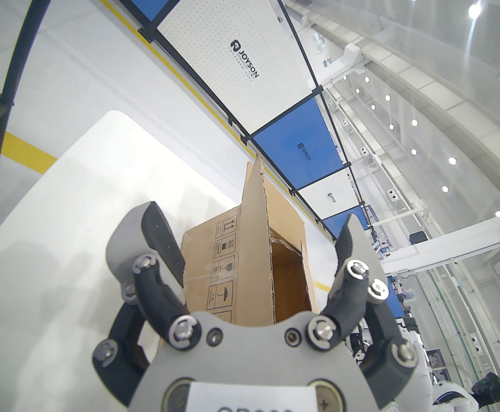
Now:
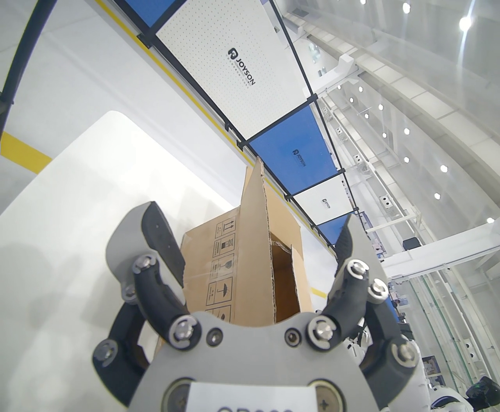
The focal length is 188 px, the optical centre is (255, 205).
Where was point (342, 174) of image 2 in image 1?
[348, 167]
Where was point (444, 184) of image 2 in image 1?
[453, 177]
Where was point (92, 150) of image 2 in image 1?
[93, 151]
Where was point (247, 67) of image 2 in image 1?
[250, 59]
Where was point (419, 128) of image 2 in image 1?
[427, 120]
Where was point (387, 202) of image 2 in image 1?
[394, 195]
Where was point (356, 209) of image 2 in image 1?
[362, 203]
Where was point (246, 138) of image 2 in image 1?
[250, 132]
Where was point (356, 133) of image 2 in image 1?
[362, 125]
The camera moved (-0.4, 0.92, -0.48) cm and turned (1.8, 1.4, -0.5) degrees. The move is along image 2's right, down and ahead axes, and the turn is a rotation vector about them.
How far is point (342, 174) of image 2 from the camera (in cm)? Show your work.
Same point in image 1: (348, 167)
Lens distortion: small
Corrected for the turn = (348, 167) rotated by (-1.8, -1.4, 0.5) degrees = (342, 174)
Disparity in x = 342 − 342 = 0 px, too small to triangulate
Depth ≈ 318.9 cm
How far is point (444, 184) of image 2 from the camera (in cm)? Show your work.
Same point in image 1: (453, 177)
Lens distortion: too large to triangulate
Depth ≈ 484.1 cm
